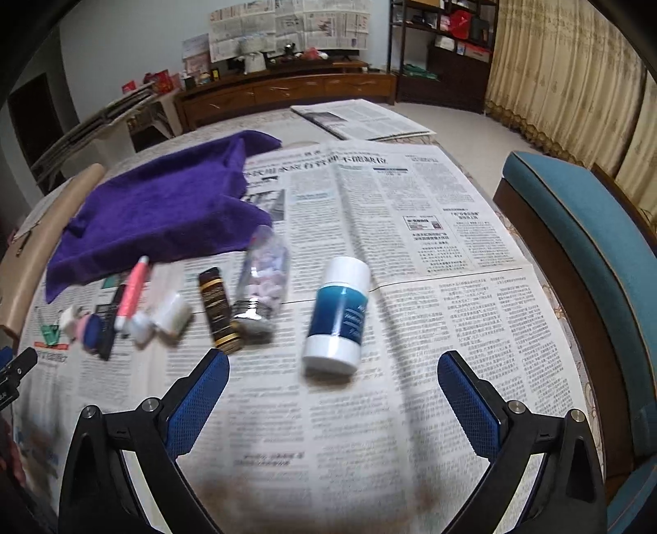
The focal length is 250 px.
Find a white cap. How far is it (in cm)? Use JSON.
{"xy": [350, 271], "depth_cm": 17.4}
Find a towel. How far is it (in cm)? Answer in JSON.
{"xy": [174, 208], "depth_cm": 27.2}
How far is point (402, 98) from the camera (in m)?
1.785
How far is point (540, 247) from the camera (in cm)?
55.3
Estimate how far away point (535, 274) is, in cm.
20.7
